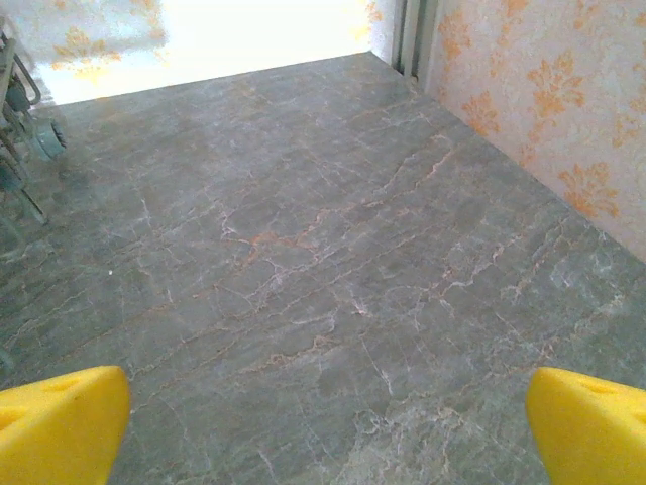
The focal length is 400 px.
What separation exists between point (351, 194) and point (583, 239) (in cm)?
15.1

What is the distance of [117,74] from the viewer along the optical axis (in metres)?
0.393

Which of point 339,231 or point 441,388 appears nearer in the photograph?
point 441,388

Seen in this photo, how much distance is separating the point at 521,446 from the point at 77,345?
0.213 meters

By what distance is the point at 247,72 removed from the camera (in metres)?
0.436

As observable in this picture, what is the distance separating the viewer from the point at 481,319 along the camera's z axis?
0.673ft

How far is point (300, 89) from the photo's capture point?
40.3 centimetres

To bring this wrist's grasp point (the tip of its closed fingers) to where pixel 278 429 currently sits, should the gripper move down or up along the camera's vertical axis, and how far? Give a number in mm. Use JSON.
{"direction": "down", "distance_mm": 46}

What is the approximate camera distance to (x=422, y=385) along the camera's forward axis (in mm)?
181

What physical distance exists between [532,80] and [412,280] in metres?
0.242

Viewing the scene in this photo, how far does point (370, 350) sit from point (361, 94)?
0.280 m

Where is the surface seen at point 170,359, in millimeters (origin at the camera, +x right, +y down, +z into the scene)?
(-77, 59, 192)

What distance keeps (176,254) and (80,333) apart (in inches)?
2.60

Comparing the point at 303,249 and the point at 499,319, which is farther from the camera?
the point at 303,249

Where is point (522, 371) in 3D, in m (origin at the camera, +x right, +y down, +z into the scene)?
(0.092, 0.062, 0.185)

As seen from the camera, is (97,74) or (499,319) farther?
(97,74)

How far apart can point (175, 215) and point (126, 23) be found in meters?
0.232

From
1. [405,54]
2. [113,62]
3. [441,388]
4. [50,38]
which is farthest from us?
[405,54]

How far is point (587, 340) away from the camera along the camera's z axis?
0.642ft

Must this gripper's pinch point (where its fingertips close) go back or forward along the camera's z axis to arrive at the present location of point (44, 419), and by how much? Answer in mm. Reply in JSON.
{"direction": "back", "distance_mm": 25}

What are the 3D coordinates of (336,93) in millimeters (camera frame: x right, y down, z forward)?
(10, -146, 394)

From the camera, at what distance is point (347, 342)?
0.197 meters

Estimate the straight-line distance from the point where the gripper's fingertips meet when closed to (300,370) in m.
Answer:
0.098

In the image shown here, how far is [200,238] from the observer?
0.251 m

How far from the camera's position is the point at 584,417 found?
7.4 centimetres

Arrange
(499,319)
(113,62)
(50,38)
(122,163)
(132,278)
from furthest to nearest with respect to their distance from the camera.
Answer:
(113,62)
(50,38)
(122,163)
(132,278)
(499,319)

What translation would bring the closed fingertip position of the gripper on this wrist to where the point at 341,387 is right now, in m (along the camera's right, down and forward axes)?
(0.006, 0.033, 0.087)
